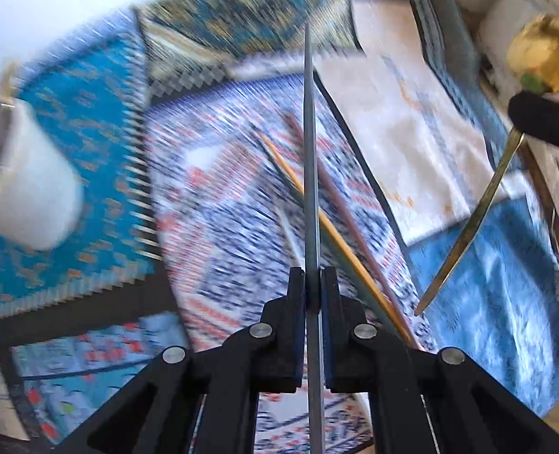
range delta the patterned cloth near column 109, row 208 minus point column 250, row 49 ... -5.9 centimetres.
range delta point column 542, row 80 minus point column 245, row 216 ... -14.2 centimetres.
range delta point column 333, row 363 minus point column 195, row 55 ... -17.5 centimetres.
